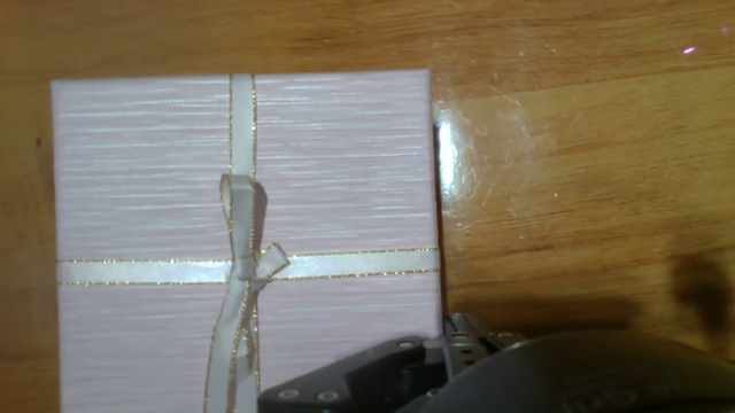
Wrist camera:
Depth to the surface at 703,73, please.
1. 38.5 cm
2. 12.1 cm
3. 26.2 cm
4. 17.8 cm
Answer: 3
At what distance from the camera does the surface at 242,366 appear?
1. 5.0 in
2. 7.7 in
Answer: 2
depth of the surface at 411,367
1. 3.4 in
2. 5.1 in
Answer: 2
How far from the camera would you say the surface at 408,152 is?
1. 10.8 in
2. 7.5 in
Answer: 2
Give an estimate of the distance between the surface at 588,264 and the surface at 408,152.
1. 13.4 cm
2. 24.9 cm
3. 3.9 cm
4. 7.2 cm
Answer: 1
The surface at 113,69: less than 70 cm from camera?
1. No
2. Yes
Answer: 2
